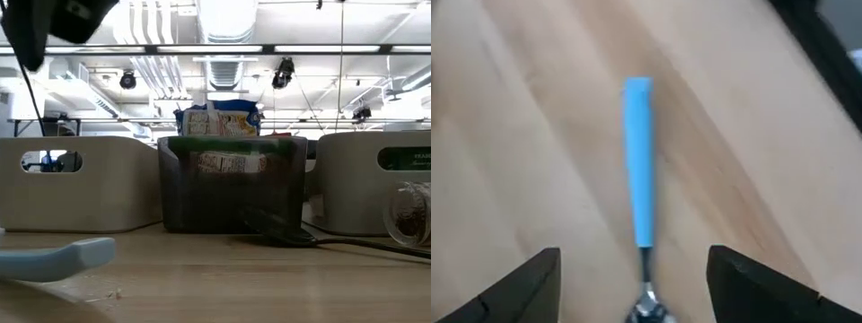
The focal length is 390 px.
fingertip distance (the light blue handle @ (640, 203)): 9 centimeters
